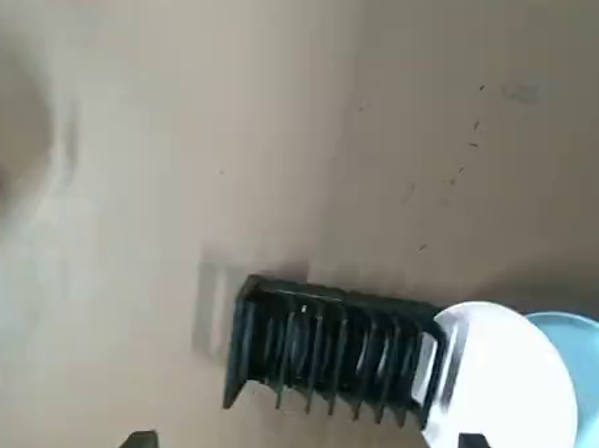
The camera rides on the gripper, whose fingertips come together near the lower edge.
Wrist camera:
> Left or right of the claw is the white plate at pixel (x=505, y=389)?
right
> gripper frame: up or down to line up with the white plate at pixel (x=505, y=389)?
down
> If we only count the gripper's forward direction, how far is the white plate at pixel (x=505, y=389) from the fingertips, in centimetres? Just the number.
34.1
